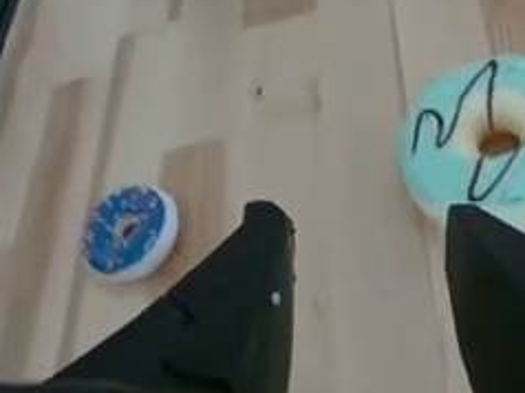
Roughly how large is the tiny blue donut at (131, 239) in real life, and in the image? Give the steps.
True size ≈ 4.6 cm
Opposite edges: (131, 186), (131, 279)
Apparent size = 279 - 186 = 93 px
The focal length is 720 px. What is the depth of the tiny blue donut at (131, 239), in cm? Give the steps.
Distance = focal length × true size / apparent size = 720 × 4.6 / 93 = 35.6 cm
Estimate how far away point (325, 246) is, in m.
0.31
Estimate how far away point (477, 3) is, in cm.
36.4
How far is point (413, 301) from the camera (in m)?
0.28
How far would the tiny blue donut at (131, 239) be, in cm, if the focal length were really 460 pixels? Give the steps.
Distance = focal length × true size / apparent size = 460 × 4.6 / 93 = 22.8 cm
